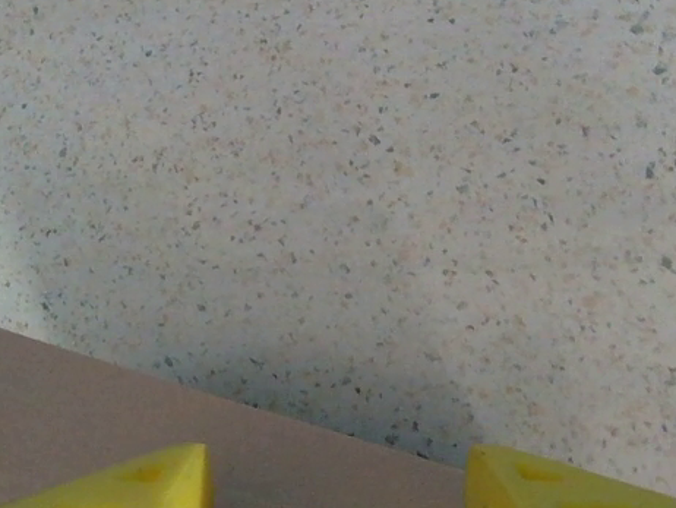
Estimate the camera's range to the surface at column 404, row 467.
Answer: The surface at column 404, row 467 sits about 0.107 meters away.
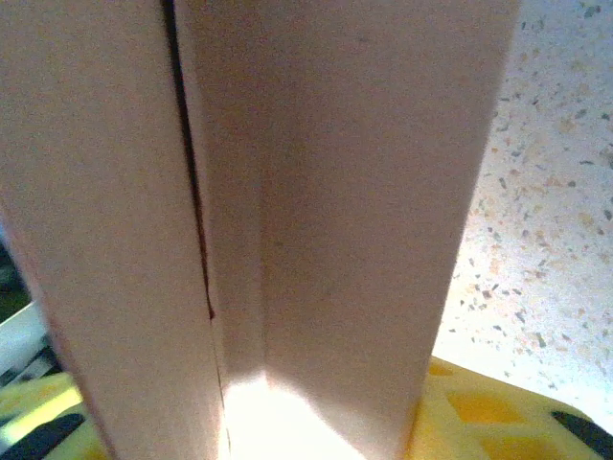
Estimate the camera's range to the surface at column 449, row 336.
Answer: The surface at column 449, row 336 sits about 0.148 meters away.
